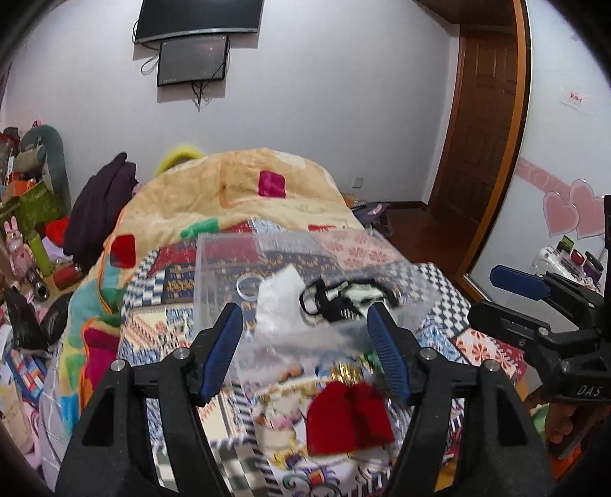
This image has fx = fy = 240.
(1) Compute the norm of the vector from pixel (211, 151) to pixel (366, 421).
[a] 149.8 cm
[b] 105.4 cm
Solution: [a]
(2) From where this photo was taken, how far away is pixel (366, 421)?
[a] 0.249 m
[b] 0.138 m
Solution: [b]
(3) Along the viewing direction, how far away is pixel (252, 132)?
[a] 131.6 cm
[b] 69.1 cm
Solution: [a]
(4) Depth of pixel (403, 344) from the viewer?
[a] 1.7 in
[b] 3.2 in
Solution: [b]
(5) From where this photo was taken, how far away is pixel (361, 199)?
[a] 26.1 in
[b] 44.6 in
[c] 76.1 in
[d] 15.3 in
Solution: [c]
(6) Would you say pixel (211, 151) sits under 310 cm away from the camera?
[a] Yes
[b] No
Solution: [a]
